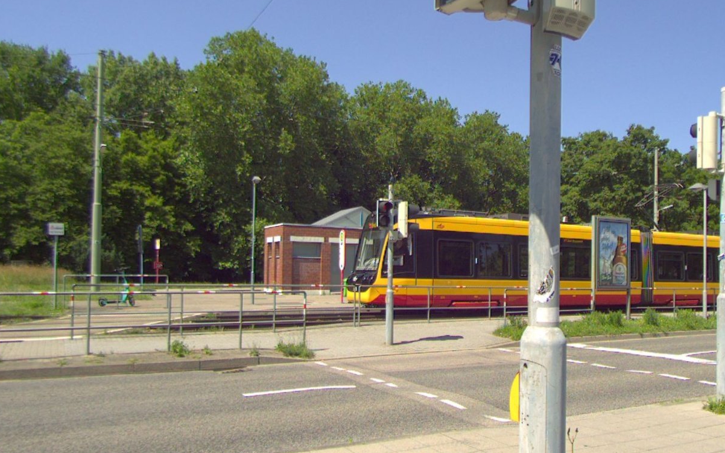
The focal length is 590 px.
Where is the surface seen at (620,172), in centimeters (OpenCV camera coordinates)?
(2422, -491, 5433)

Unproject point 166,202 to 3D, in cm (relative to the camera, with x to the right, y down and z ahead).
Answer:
(-1516, -172, 4790)

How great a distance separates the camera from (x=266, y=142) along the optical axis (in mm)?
53075

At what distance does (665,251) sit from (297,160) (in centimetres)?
3453

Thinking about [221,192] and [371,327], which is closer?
[371,327]

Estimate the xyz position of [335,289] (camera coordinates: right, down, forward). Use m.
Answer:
(-1.34, 3.07, 29.78)

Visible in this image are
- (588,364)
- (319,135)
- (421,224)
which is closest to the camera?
(588,364)

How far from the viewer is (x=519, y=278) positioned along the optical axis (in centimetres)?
200

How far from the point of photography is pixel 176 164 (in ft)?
166

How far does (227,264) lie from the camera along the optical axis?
192ft

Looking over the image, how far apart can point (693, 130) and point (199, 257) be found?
50846mm

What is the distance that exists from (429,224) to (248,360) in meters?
10.6

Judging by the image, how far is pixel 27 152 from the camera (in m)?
55.9

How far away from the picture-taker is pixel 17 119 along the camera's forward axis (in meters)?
56.1

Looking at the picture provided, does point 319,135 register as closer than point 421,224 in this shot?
No

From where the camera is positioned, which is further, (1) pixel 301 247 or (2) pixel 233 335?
(1) pixel 301 247

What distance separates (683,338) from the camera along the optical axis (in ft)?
44.9

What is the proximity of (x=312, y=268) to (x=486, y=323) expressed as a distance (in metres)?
16.0

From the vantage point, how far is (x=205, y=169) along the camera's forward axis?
168 ft

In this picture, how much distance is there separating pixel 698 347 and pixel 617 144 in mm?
46717

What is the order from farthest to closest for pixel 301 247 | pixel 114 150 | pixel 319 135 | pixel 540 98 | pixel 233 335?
pixel 319 135, pixel 114 150, pixel 301 247, pixel 233 335, pixel 540 98

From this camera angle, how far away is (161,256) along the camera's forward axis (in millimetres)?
49570

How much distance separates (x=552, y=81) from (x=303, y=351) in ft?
31.7
